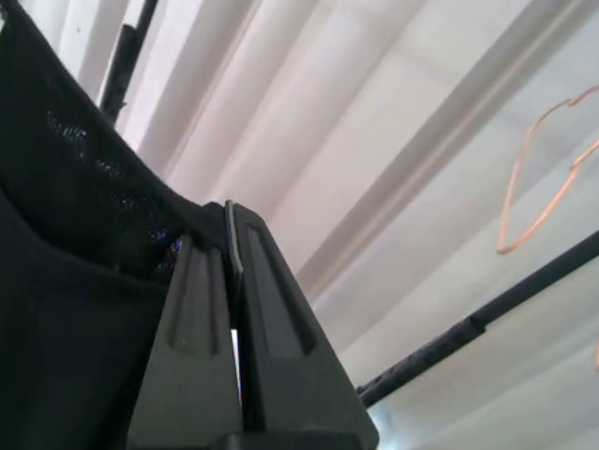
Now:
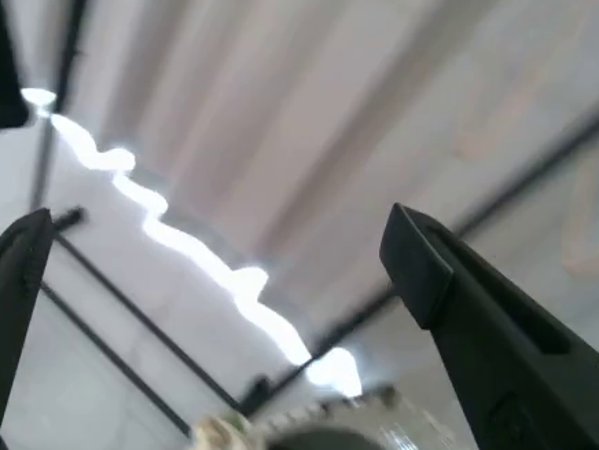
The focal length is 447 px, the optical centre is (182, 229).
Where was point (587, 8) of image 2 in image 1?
out of view
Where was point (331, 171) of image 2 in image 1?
[361, 228]
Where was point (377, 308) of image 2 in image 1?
[403, 379]
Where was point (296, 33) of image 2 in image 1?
[330, 93]
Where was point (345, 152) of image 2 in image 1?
[375, 210]
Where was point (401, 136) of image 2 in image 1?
[433, 199]
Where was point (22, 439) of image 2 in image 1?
out of view
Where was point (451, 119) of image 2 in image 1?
[485, 186]
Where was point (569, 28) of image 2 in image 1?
out of view
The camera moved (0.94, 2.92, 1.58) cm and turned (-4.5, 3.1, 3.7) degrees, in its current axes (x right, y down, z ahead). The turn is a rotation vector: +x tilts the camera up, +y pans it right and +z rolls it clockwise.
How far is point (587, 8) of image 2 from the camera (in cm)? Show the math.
In image 1: out of view, so can't triangulate
Estimated depth: about 73.6 cm
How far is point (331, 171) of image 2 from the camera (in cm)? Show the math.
In image 1: (361, 228)
Lens distortion: small
With the camera's turn undone = (361, 228) rotated by (4.5, -3.1, -3.7) degrees = (333, 183)
Shift in y = 183 - 171 = 12 px
Pixels from centre = 183 - 229 = -46 px
Depth = (focal length * move down - pixels from centre * move ahead) / shift = (447 * 2.92 - (-46) * 1.58) / 12 = (1305.24 - (-72.68)) / 12 = 1377.92 / 12 = 114.8 cm
